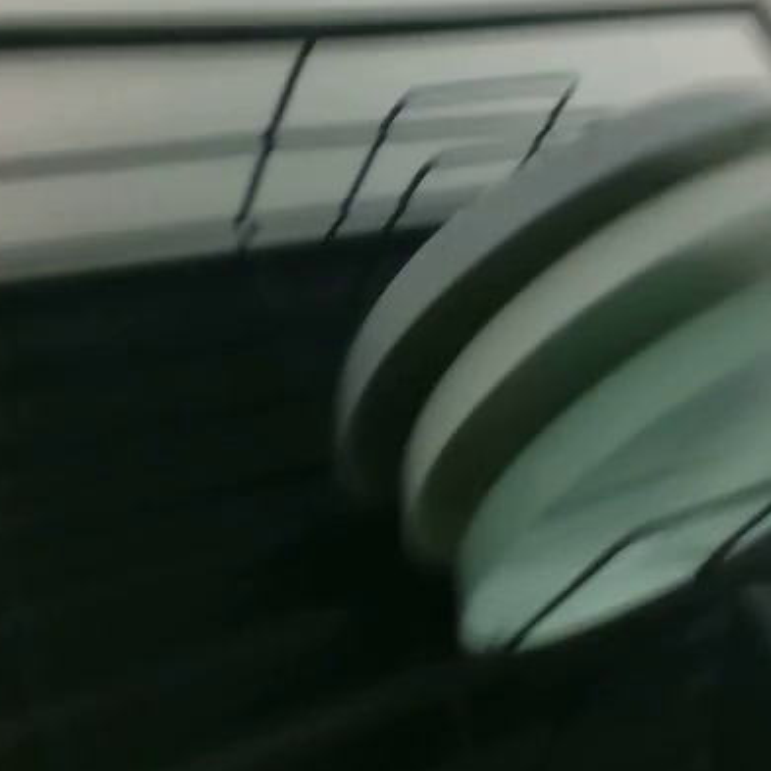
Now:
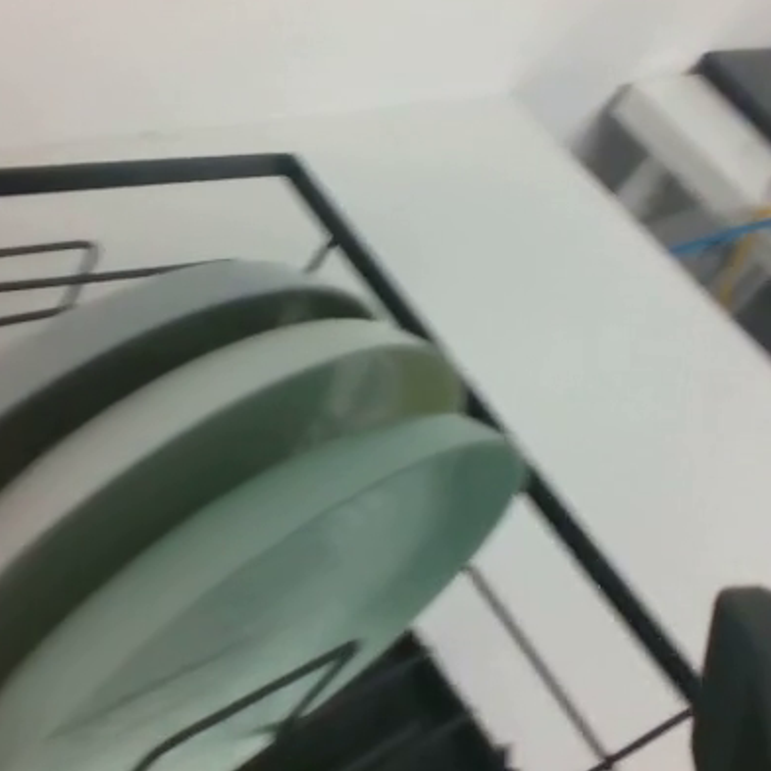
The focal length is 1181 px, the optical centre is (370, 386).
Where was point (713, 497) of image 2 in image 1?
out of view
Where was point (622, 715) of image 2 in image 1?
out of view
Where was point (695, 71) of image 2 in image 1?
out of view
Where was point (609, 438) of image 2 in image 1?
out of view
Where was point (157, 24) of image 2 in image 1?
out of view
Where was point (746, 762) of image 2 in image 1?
on the gripper
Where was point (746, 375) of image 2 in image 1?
out of view
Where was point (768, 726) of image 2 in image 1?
on the gripper
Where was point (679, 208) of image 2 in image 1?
out of view
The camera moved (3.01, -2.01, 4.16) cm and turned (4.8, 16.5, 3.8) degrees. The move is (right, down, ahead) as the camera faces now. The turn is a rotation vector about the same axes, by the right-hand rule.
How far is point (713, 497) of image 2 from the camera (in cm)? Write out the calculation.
In image 1: out of view, so can't triangulate
Estimated depth ≈ 68.0 cm
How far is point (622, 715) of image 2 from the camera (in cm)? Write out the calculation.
In image 1: out of view, so can't triangulate
Estimated depth ≈ 53.3 cm
